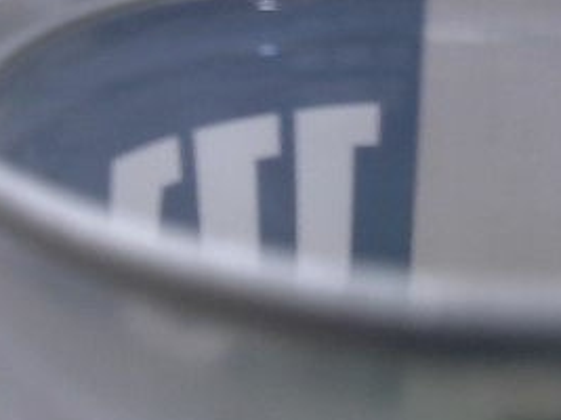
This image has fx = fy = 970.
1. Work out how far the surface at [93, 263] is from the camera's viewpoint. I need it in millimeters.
Roughly 154 millimeters.
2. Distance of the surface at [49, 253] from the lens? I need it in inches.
Its depth is about 6.3 inches.
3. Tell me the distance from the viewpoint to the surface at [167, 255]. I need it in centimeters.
It's roughly 15.0 centimeters from the lens.
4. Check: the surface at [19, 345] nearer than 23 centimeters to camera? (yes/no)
Yes
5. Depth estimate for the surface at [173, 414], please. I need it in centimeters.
The camera is 14.5 centimeters from the surface at [173, 414].
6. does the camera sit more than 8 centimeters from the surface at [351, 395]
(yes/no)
Yes
